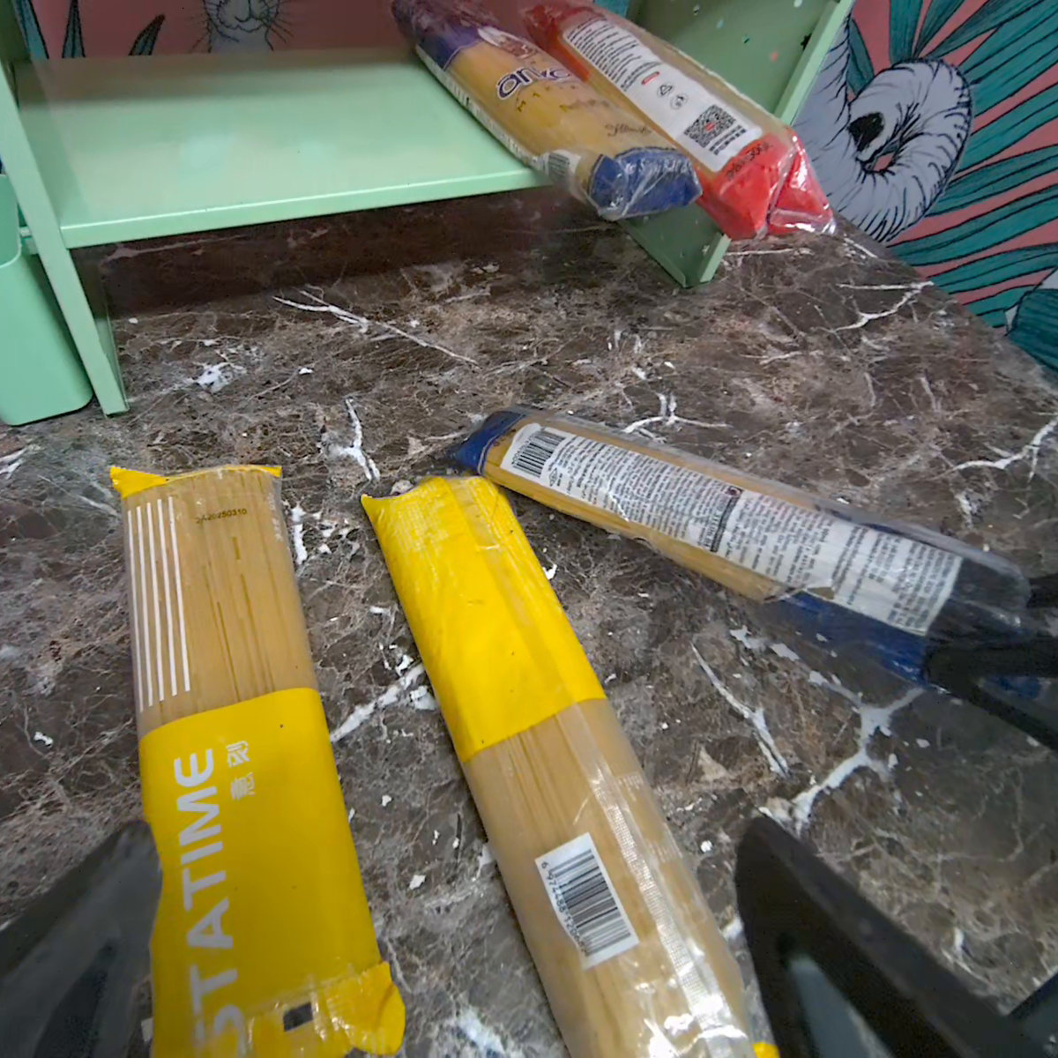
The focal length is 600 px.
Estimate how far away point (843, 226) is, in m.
0.666
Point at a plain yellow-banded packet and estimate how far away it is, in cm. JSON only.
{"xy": [632, 957], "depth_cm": 21.9}
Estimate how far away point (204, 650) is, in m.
0.277
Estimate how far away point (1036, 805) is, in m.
0.307
